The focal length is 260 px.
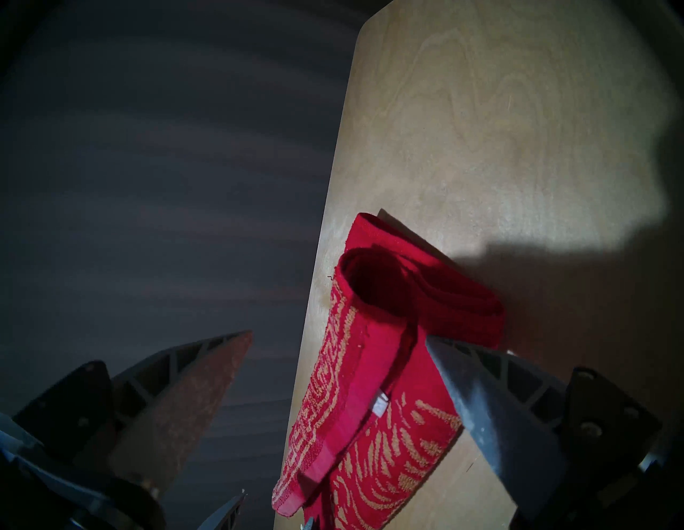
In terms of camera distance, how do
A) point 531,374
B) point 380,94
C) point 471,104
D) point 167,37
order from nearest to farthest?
point 531,374
point 471,104
point 380,94
point 167,37

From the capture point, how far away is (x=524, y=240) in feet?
0.365

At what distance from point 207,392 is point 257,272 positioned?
0.811 meters

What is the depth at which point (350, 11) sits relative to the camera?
656mm

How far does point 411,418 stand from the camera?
0.426 ft

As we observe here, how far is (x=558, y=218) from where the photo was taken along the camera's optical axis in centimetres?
9.8

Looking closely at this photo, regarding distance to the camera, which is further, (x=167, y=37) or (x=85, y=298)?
(x=85, y=298)

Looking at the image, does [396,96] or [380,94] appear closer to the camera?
[396,96]

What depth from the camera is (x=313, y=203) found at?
848 mm

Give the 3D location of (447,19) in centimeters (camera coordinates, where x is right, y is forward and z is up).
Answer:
(7.8, 15.0, 17.2)

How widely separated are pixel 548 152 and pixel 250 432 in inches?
52.10

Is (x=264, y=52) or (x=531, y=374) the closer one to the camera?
(x=531, y=374)

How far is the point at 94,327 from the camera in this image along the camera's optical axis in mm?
694

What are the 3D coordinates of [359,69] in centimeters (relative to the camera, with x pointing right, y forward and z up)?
(2.3, 26.4, 21.3)

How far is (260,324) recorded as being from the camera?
921mm

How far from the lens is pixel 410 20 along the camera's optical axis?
186 millimetres

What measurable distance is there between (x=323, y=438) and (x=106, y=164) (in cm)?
81.6

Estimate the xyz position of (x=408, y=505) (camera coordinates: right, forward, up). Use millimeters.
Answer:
(51, 158, -175)

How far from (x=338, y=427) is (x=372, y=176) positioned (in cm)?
20.8

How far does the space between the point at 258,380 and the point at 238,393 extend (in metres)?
0.093

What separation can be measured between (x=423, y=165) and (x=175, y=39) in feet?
2.578

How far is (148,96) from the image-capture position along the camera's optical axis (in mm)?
563

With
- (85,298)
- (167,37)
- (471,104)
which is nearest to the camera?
(471,104)
